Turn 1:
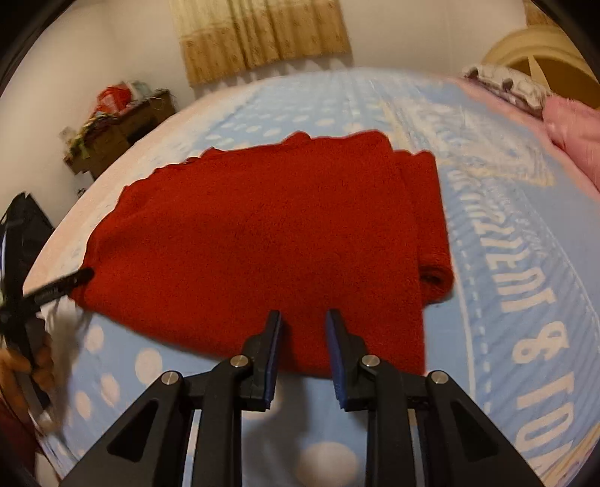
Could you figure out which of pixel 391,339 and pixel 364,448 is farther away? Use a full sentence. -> Between pixel 391,339 and pixel 364,448, the one lying at greater depth is pixel 391,339.
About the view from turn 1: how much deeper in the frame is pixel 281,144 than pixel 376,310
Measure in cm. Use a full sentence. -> Relative to the camera, pixel 281,144 is deeper than pixel 376,310 by 15.6 centimetres.
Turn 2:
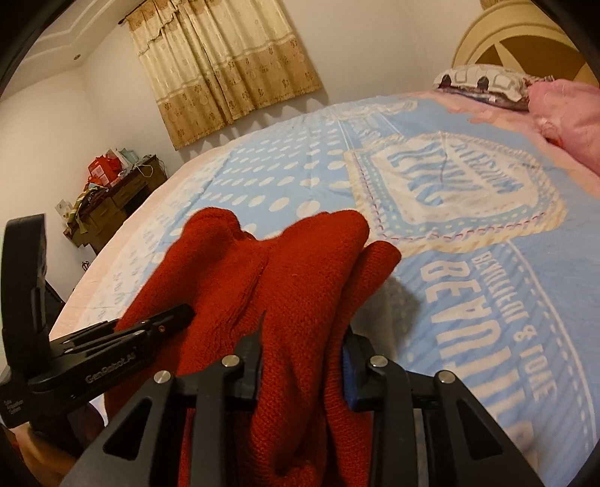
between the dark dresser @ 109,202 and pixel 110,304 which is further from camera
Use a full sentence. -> Between the dark dresser @ 109,202 and pixel 110,304, the more distant from the lens is the dark dresser @ 109,202.
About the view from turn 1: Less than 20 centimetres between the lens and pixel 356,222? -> yes
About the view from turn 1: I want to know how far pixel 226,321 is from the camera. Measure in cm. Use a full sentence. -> The image puts pixel 226,321 at a depth of 12.4 centimetres.
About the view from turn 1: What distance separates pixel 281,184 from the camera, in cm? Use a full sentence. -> The z-distance from the camera to pixel 281,184 is 18.8 centimetres.
